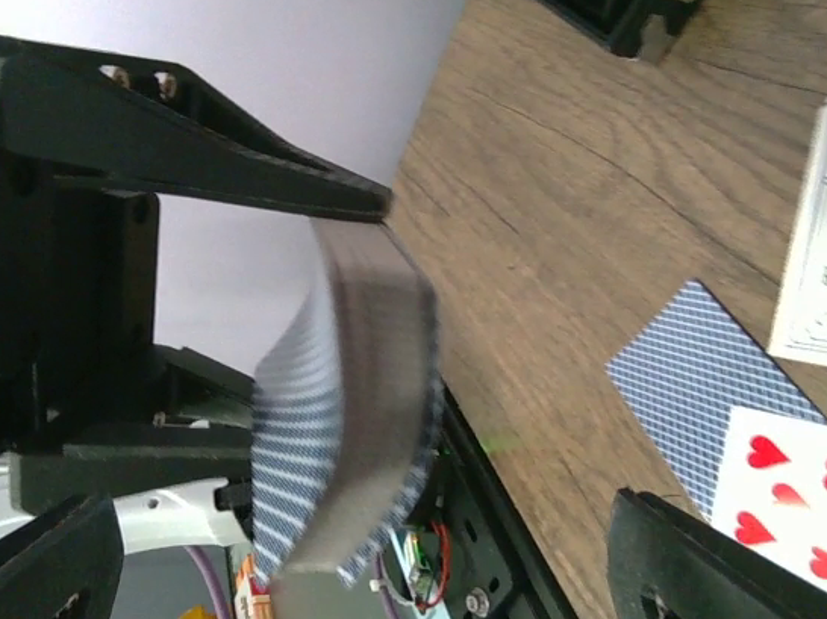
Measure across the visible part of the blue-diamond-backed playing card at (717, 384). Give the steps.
True size: about 6.0 cm
Endpoints: (651, 437), (761, 349)
Size in the image = sqrt((761 - 651)^2 + (437 - 349)^2) = 141 px
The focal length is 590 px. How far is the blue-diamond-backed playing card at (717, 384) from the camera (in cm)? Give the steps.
Distance from the camera = focal length * true size / size in the image = 590 * 6.0 / 141 = 25.1 cm
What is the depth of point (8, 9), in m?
0.437
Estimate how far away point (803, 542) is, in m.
0.209
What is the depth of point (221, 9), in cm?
47.6
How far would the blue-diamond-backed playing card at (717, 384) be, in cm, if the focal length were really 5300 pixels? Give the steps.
Distance from the camera = focal length * true size / size in the image = 5300 * 6.0 / 141 = 225.5 cm
